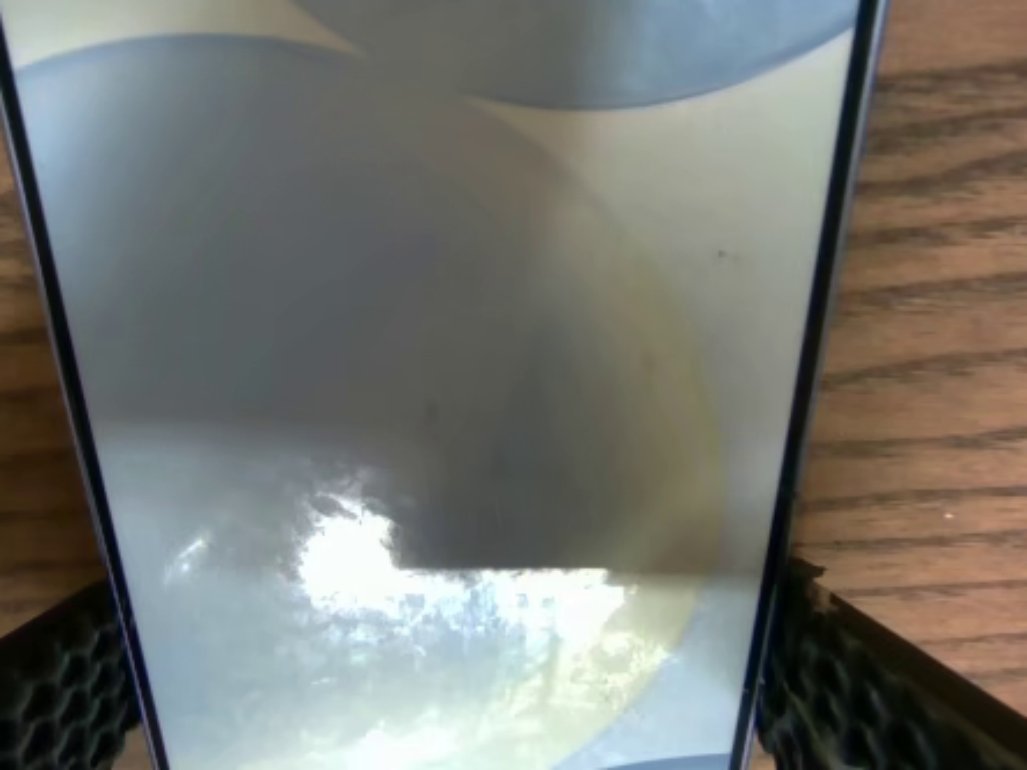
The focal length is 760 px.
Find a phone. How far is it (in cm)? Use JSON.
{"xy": [434, 170], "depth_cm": 6.9}
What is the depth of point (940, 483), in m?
0.090
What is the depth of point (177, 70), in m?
0.065
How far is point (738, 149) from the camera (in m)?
0.068
